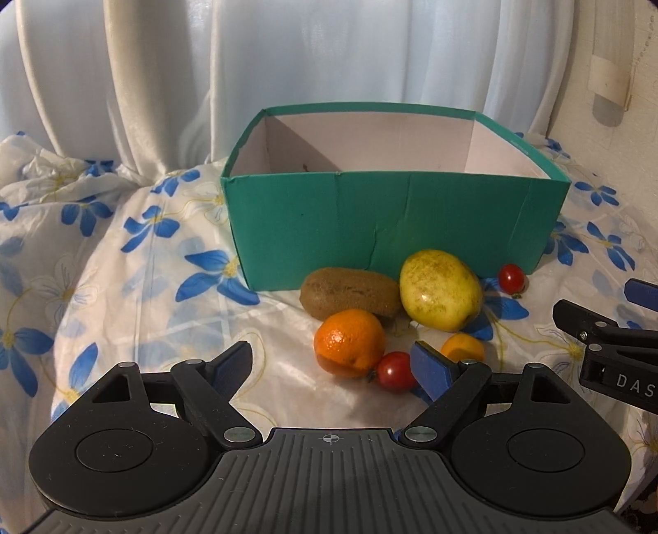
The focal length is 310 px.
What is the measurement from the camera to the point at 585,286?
249 millimetres

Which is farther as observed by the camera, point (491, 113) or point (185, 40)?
point (491, 113)

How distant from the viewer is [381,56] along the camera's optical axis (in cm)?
39.4

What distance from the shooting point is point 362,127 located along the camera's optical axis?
359 mm

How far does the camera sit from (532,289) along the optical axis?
25.1cm

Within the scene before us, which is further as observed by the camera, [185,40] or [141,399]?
[185,40]

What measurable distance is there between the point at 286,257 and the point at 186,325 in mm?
101

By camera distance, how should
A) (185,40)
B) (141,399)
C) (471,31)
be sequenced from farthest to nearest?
1. (471,31)
2. (185,40)
3. (141,399)

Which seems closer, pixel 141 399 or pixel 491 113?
pixel 141 399

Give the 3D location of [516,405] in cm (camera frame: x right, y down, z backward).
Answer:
(5.0, 3.6, -6.5)

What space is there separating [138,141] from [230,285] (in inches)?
12.54

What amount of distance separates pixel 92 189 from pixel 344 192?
0.417 meters

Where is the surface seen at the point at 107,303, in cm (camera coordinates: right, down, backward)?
(-22.2, 3.2, -24.9)

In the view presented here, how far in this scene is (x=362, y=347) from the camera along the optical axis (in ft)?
0.594

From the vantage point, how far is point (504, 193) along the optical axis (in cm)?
19.9

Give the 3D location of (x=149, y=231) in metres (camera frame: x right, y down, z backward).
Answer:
(-0.219, -0.048, -0.329)

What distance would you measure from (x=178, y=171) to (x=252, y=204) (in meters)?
0.319

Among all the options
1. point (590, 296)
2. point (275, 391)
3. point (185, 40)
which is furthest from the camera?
point (185, 40)

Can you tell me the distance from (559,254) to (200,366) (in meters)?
0.369

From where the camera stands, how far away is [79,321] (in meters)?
0.232

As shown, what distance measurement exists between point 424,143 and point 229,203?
0.289 metres

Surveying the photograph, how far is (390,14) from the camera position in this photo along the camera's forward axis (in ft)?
1.113

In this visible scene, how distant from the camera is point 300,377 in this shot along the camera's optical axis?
201mm
